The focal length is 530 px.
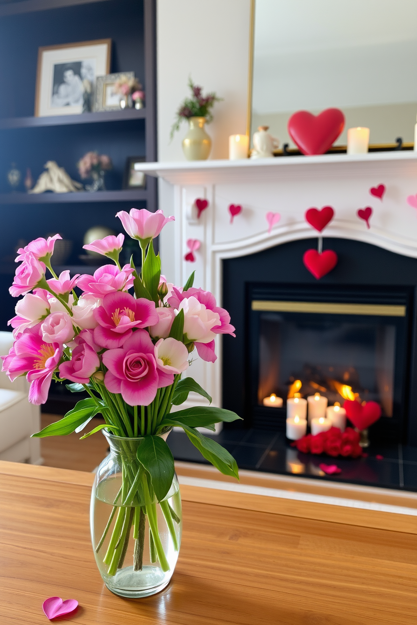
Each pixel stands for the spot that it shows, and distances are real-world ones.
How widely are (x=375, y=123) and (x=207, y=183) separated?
2.71 ft

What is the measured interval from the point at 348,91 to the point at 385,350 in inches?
49.3

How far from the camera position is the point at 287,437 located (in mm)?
2676

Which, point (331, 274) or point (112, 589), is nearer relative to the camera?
point (112, 589)

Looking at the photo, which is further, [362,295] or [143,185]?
[143,185]

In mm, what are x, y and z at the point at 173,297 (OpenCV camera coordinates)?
(-45, -20, 692)

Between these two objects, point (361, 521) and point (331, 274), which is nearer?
point (361, 521)

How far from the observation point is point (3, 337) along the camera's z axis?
85.2 inches

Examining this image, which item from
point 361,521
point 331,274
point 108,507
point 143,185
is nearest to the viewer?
point 108,507

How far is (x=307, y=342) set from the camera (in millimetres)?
2764

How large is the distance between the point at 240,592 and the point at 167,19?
270cm

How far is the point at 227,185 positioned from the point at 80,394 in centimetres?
145

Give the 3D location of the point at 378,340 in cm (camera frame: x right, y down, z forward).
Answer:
(84, 14, 264)

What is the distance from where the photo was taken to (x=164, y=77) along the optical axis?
2.74 m

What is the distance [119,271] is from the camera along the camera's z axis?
2.12ft

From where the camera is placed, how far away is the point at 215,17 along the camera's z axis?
262 cm

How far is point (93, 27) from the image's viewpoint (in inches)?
125

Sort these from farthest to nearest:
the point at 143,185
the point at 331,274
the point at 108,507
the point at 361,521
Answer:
the point at 143,185
the point at 331,274
the point at 361,521
the point at 108,507

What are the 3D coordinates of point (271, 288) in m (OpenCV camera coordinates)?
(0.32, -0.12, 2.70)

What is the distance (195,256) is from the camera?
2.72 meters

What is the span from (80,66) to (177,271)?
4.59ft

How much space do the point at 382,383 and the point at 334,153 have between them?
114 cm

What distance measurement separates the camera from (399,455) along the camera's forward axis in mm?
2463
